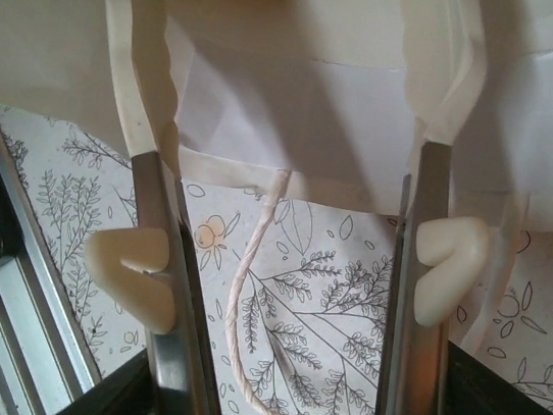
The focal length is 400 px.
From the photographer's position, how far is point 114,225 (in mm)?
199

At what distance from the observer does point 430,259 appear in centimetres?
6.9

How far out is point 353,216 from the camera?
0.158m

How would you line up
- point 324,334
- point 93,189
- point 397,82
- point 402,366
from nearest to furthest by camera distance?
point 402,366 < point 397,82 < point 324,334 < point 93,189

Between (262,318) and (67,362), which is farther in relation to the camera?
(67,362)

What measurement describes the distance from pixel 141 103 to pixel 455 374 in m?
0.086

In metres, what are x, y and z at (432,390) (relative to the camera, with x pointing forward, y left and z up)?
(0.066, -0.027, -0.031)

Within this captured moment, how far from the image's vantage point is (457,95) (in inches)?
3.33

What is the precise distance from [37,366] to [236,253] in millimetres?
135

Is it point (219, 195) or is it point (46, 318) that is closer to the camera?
point (219, 195)

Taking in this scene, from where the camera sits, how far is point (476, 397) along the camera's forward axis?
0.066m

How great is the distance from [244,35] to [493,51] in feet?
0.284

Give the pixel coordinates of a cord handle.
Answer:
[233, 326]

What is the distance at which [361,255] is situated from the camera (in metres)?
0.157

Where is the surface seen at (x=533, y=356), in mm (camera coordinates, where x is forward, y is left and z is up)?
(135, -91, -53)

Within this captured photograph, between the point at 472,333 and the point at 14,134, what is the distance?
24.5cm

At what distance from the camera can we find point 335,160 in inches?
5.81

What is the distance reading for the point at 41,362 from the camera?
0.698ft
